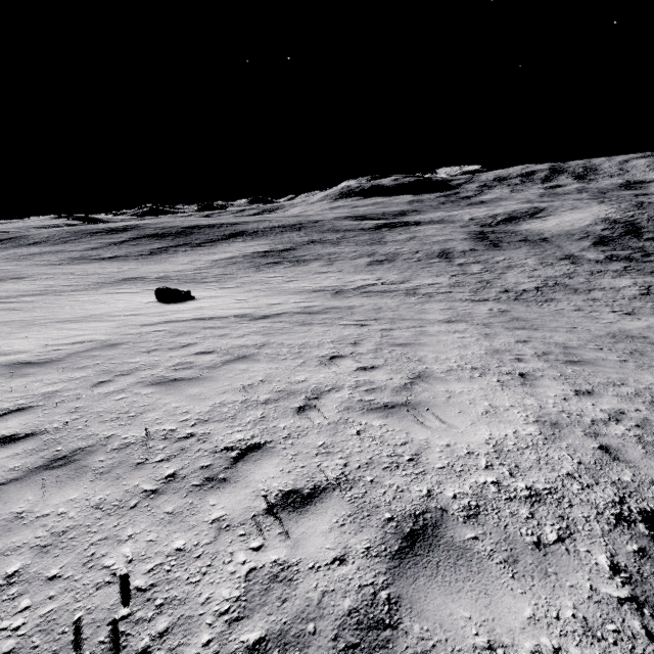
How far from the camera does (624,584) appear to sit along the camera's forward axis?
95.2 inches

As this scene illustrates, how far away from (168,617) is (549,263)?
117 feet

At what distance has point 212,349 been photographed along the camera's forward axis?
8.53 metres

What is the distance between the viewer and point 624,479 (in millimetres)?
3605

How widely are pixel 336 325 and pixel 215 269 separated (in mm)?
27467

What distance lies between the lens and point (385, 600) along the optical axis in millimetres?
2326

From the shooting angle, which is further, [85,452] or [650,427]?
[650,427]

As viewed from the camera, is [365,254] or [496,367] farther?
[365,254]

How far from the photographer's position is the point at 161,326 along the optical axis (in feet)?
37.5

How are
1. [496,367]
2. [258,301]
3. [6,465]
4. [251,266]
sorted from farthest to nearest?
[251,266]
[258,301]
[496,367]
[6,465]

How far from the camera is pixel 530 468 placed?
3723 mm

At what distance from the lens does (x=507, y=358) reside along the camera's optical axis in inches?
320

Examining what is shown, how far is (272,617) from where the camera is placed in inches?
87.7

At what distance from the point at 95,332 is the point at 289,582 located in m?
11.0

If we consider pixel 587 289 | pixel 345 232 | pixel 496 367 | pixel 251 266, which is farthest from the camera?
pixel 345 232

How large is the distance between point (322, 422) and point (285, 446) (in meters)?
0.78

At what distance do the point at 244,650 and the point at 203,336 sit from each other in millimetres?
8705

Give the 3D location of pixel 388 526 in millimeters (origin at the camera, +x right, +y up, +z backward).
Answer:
(554, -1791, -2932)

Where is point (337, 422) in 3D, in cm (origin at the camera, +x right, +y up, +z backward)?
(16, -140, -479)

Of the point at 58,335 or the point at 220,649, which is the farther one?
the point at 58,335

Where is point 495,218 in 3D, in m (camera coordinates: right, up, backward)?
(33.09, 21.42, -64.38)

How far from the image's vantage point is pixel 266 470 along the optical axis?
12.1 feet

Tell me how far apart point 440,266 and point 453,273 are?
3.55m
